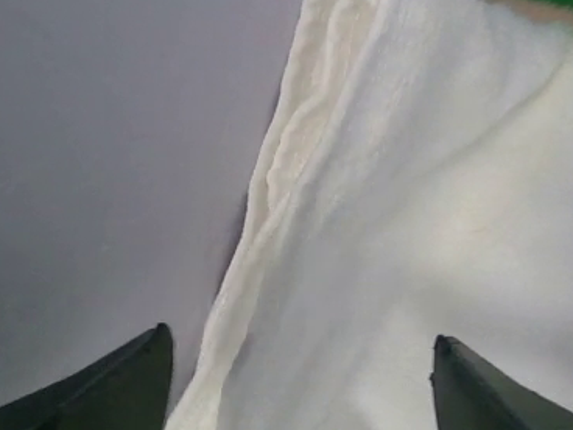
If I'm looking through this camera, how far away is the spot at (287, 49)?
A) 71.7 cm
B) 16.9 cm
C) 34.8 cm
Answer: B
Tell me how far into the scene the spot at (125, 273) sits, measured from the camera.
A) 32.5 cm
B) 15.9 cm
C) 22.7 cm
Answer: B
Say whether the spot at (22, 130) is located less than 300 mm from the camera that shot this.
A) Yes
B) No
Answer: A
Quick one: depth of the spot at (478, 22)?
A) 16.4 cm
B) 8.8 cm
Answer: A
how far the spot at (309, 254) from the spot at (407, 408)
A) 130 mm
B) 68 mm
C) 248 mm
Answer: B
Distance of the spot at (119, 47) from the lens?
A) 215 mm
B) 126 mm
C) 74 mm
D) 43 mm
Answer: B
